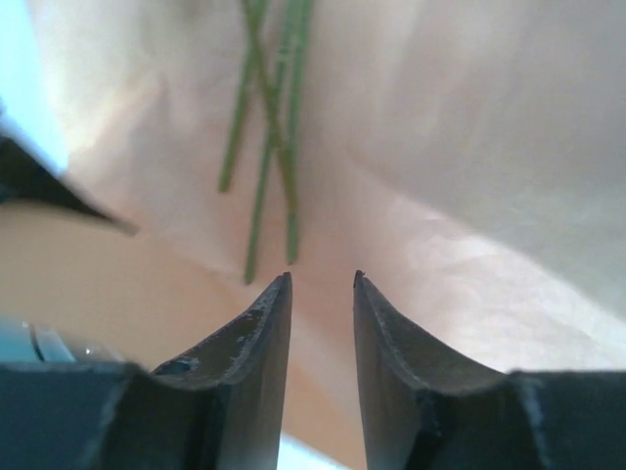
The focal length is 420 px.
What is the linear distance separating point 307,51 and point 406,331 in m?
0.15

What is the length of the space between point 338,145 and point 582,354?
133mm

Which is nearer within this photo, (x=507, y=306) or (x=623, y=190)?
(x=623, y=190)

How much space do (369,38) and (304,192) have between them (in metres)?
0.08

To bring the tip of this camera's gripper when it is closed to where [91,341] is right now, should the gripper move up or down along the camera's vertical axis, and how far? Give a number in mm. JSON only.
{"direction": "down", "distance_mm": 23}

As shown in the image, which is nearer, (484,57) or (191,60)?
(484,57)

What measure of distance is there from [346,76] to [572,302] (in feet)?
0.43

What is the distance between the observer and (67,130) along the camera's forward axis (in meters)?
0.37

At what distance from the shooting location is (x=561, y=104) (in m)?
0.14

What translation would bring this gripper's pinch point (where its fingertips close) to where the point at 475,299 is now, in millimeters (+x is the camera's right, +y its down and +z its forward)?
(65, 10, 26)

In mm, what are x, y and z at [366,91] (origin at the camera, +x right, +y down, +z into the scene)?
(24, -63, 185)

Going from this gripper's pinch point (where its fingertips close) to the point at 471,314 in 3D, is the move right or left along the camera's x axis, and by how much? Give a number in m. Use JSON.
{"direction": "right", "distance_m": 0.065}

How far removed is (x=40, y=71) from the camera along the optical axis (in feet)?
1.25

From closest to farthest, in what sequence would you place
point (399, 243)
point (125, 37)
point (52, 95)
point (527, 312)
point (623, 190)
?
point (623, 190)
point (527, 312)
point (399, 243)
point (125, 37)
point (52, 95)

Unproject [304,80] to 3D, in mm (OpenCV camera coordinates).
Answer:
(-4, -75, 204)

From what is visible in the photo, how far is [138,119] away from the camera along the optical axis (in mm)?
300

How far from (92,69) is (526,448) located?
0.37 m

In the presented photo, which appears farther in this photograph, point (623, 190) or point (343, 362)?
point (343, 362)

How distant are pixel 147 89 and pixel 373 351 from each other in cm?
26.3

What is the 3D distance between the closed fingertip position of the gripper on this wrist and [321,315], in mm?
87

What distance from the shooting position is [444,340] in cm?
18.9

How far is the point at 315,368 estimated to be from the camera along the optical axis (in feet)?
0.79

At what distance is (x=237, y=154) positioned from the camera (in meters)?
0.24

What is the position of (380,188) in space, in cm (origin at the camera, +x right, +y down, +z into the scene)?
(3.1, -2.1, 19.2)

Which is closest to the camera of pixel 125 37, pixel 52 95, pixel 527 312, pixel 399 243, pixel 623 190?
pixel 623 190

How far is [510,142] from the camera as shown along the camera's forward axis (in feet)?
0.50

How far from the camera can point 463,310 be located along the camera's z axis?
18.0cm
